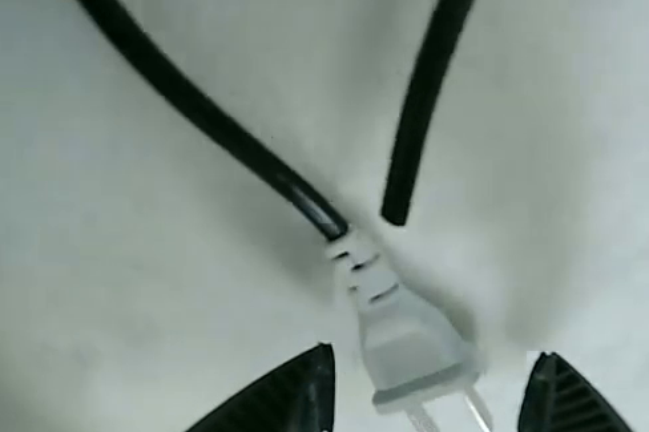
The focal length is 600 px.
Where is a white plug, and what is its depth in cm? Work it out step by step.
Pixel: (416, 359)
Edges: (362, 350), (450, 323)
Apparent size = sqrt((450 - 362)^2 + (350 - 323)^2) = 92 px
True size ≈ 1.9 cm
Depth = focal length * true size / apparent size = 600 * 1.9 / 92 = 12.4 cm
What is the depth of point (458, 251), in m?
0.118
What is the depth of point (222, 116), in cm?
10.8
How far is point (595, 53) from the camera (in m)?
0.092
